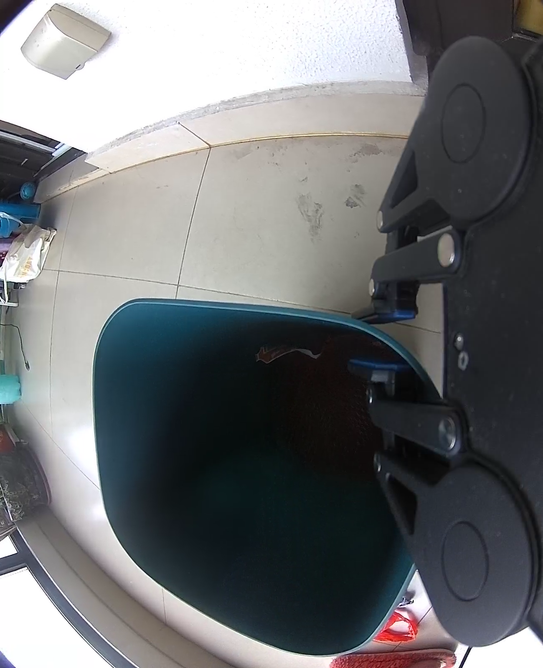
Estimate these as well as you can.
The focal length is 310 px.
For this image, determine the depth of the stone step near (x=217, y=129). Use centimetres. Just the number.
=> 43.4
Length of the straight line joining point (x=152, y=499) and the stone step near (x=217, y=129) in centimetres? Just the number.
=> 53.5
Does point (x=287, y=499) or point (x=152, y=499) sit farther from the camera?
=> point (x=287, y=499)
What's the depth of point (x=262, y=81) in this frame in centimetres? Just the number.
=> 31.5
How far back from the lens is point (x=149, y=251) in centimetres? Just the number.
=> 56.7
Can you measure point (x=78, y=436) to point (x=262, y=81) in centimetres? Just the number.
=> 93.7
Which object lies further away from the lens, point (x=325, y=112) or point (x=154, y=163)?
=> point (x=154, y=163)
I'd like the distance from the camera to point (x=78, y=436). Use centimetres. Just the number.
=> 71.8
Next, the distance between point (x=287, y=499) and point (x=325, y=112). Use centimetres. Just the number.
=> 47.9
